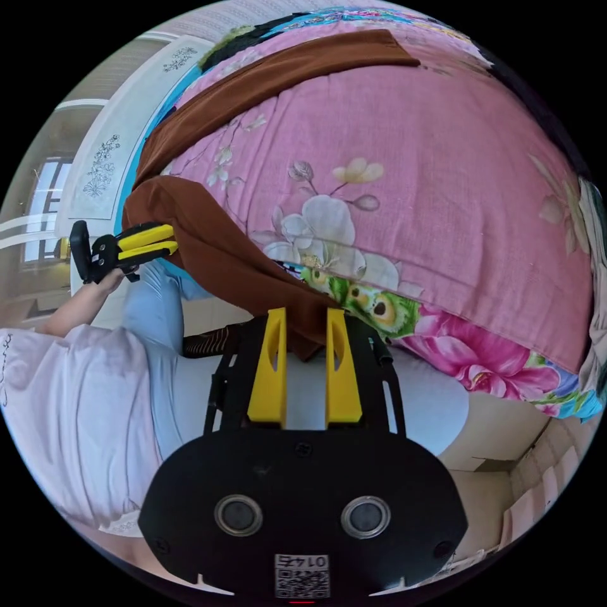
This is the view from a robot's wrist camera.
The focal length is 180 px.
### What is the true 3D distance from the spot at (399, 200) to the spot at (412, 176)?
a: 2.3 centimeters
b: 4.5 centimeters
a

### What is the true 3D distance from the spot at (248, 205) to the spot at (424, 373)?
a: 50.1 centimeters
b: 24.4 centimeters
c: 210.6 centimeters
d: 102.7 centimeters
b

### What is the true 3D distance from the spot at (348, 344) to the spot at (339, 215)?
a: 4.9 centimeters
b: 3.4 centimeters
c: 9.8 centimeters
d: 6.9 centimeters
c

